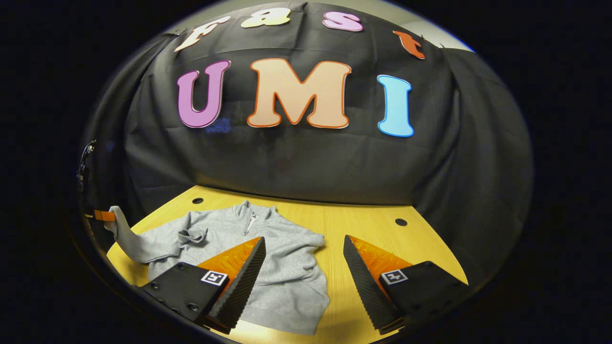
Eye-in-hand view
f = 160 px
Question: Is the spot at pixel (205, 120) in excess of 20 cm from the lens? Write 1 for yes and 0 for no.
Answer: 1

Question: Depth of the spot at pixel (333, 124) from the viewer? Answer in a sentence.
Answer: Its depth is about 52.0 cm.

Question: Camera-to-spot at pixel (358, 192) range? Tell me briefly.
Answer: 61.7 cm or so.

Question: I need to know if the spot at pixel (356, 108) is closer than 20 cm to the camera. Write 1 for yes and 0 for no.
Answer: 0

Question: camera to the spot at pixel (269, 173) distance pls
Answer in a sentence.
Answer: The depth is 60.6 cm.

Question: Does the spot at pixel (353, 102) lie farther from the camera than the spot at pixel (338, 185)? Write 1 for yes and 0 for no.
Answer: 0

